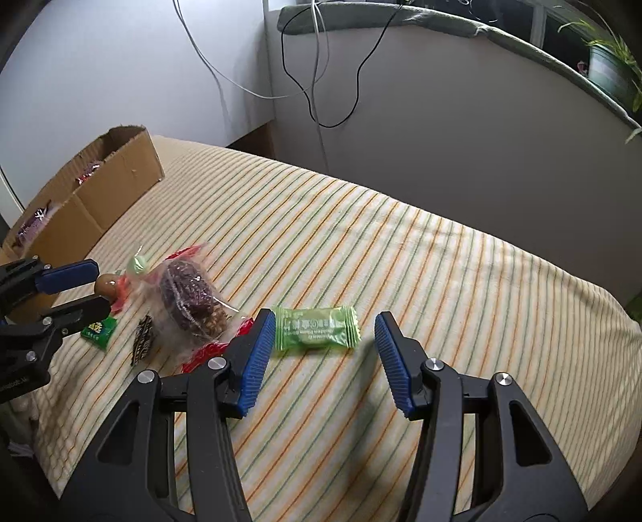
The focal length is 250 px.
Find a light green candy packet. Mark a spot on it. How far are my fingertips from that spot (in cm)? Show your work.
Where the fingertips would meet: at (324, 321), depth: about 12.9 cm
Light green candy packet: at (317, 329), depth: about 12.9 cm
Forward = object depth - fingertip depth = 12.9 - 12.9 = 0.0 cm
Right of the fingertips: about -0.4 cm
Down from the fingertips: about 0.4 cm
Distance = sqrt(forward^2 + right^2 + down^2) = sqrt(0.0^2 + (-0.4)^2 + 0.4^2) = 0.6 cm
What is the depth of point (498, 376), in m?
0.06
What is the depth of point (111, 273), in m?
0.14
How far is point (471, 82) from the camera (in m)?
0.29
